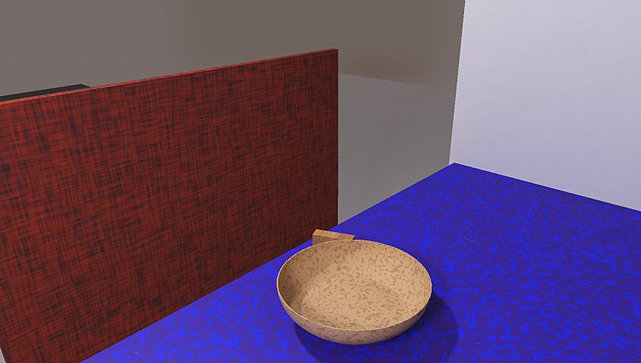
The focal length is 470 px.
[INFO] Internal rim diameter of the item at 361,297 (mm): 175
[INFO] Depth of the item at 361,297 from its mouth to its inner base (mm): 40
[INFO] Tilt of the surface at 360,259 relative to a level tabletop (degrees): 53
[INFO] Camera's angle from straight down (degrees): 67
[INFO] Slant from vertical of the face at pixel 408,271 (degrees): 30
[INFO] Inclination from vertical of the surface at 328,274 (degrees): 50
